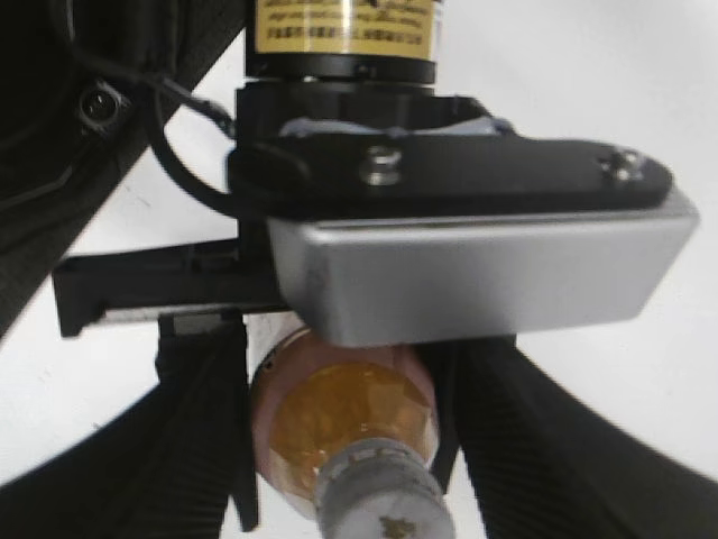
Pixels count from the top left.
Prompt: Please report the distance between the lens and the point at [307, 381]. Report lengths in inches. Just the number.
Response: 5.7

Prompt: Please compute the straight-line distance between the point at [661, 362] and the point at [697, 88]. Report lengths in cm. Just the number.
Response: 18.4

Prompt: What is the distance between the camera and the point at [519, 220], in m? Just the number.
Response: 0.084

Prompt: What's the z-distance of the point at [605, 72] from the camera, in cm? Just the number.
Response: 34.9

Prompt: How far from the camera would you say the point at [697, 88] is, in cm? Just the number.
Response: 36.5

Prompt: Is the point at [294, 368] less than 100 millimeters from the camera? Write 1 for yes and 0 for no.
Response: 0

